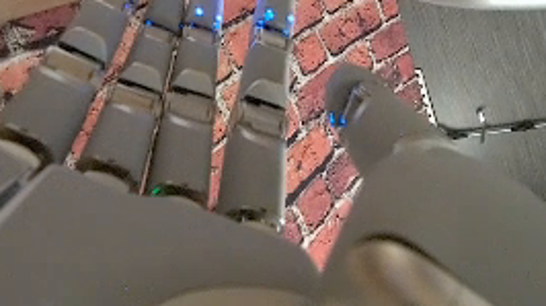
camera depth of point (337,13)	90.9 centimeters
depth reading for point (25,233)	6.4 centimeters
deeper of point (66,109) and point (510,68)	Point (510,68)
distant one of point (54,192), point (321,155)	Point (321,155)
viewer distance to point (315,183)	79.5 centimeters
